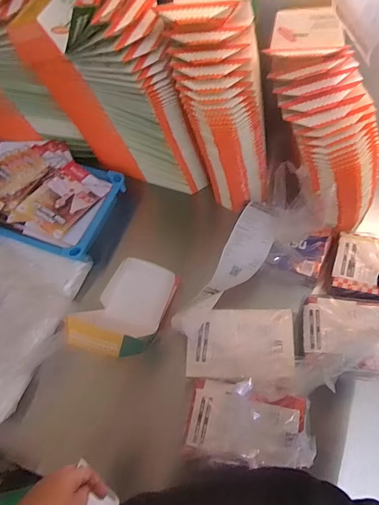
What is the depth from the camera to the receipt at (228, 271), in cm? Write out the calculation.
Edges: (269, 211), (187, 335)
True size across the line of sight: about 26.7 cm
Apparent size = sqrt((269 - 187)^2 + (335 - 211)^2) = 149 px
Focal length: about 350 px
Depth = focal length * true size / apparent size = 350 * 26.7 / 149 = 62.7 cm
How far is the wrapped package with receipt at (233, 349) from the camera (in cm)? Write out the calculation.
Edges: (186, 346), (294, 346)
True size across the line of sight: about 17.5 cm
Apparent size = 294 - 186 = 108 px
Depth = focal length * true size / apparent size = 350 * 17.5 / 108 = 56.7 cm
